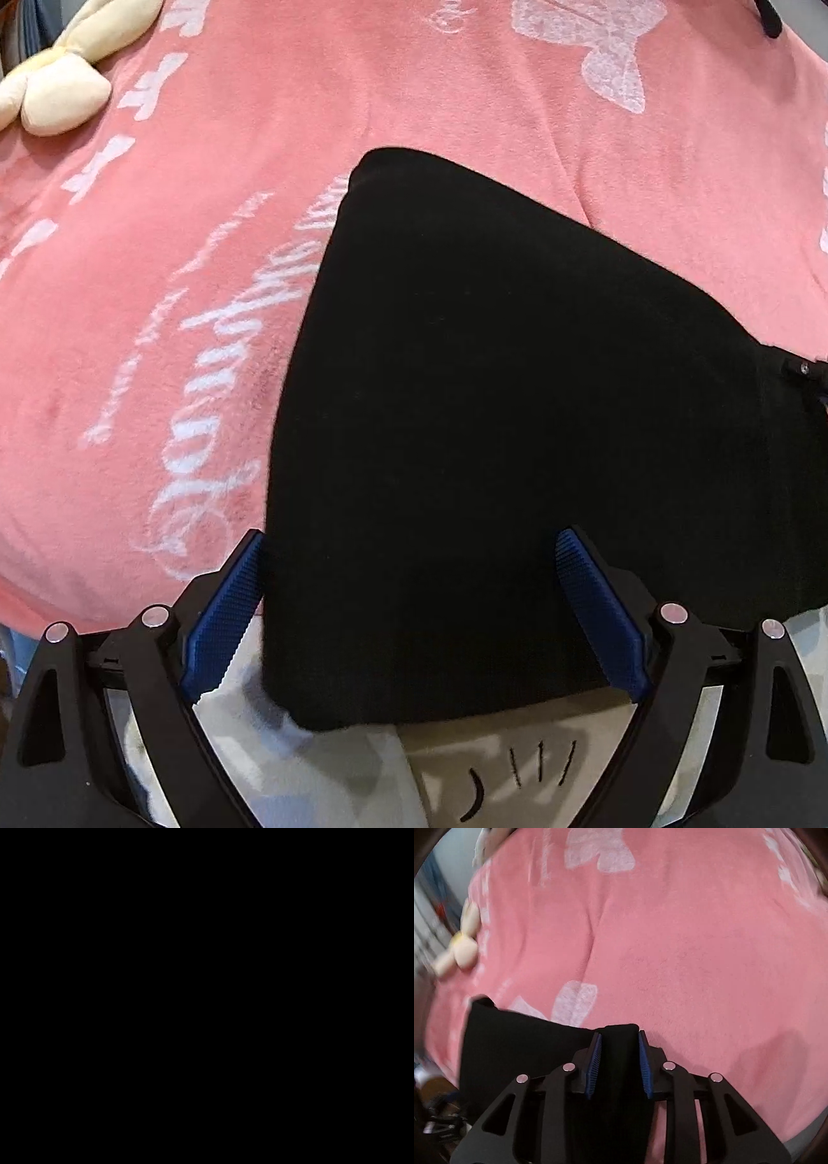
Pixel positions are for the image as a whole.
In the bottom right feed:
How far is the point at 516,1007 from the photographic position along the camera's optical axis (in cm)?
23.9

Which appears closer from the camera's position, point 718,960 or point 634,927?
point 718,960

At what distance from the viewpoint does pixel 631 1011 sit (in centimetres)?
16.5

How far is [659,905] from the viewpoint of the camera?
25.2 centimetres

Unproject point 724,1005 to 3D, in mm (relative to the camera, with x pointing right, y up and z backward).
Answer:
(94, -6, -118)

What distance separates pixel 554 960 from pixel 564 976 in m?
0.068

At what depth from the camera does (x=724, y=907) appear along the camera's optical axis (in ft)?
0.611

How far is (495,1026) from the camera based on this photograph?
0.147 meters

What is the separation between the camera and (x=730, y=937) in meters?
0.152

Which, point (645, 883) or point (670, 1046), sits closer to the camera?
point (670, 1046)

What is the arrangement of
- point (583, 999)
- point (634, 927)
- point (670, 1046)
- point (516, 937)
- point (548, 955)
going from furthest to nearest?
point (516, 937) → point (548, 955) → point (634, 927) → point (583, 999) → point (670, 1046)

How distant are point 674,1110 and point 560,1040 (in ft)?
0.383

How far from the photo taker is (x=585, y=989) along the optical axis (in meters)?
0.228

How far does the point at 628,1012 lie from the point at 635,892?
0.281 meters

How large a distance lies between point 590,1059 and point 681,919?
8.97 inches

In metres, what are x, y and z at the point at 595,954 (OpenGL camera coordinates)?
(-0.042, 0.076, -0.271)

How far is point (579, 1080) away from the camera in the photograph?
73 millimetres
